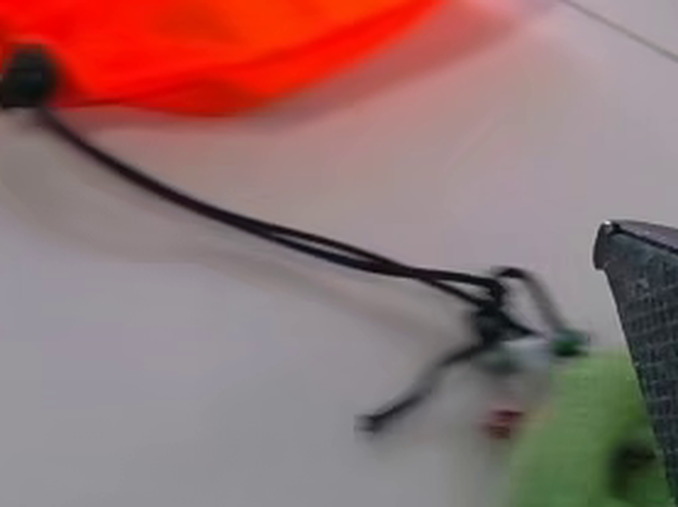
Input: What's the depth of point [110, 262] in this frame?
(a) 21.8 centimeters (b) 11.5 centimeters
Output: (a)
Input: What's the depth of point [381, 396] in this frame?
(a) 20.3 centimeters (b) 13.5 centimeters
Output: (a)
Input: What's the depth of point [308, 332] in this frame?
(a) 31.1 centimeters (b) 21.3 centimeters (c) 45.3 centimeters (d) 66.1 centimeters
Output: (b)
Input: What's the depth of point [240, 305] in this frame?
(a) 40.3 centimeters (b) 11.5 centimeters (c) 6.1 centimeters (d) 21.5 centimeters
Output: (d)
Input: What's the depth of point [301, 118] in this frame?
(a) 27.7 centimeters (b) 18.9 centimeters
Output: (a)
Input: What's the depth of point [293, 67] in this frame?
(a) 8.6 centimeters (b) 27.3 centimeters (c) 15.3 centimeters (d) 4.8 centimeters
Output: (b)
